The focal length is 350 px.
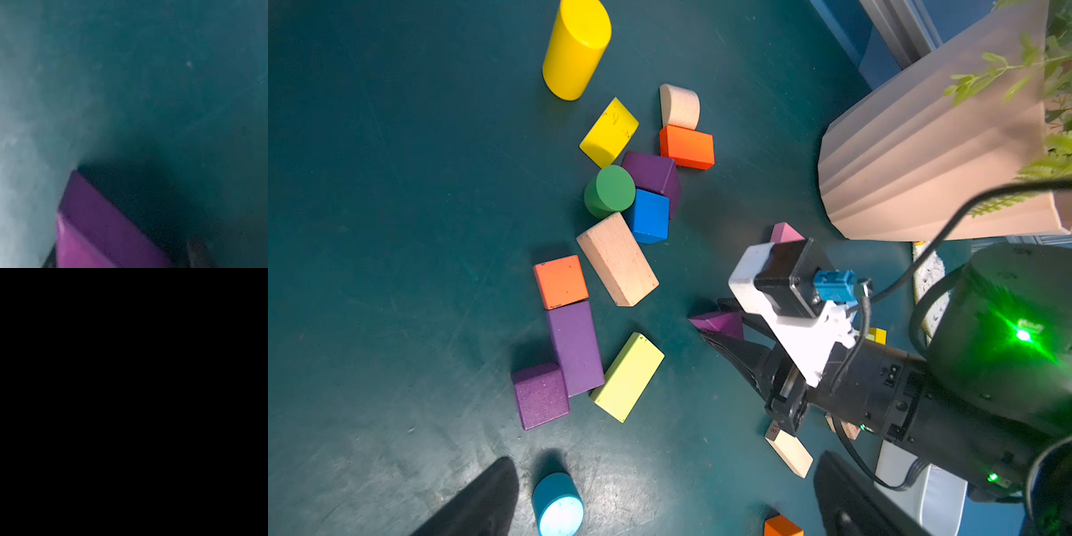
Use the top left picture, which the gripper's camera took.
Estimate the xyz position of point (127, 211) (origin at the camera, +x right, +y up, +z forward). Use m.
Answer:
(-0.002, -0.019, 0.105)

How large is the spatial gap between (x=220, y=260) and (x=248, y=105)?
0.042m

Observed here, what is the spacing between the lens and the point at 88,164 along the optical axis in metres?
0.102

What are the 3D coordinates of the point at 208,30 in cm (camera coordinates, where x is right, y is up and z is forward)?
(2.1, 2.8, 9.7)

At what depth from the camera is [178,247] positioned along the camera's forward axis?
0.352ft

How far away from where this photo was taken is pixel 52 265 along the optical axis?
0.090 meters

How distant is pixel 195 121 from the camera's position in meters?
0.102

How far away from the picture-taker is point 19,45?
0.313ft

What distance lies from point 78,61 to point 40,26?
14 mm

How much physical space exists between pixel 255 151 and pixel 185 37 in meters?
0.036

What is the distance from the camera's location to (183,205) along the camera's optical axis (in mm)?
106

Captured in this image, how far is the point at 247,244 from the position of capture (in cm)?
10.8

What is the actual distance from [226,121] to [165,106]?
0.018m

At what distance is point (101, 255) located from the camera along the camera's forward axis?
76 mm

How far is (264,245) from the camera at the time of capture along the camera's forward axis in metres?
0.109

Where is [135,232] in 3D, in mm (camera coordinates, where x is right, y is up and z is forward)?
(0, -23, 98)

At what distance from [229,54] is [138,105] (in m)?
0.029
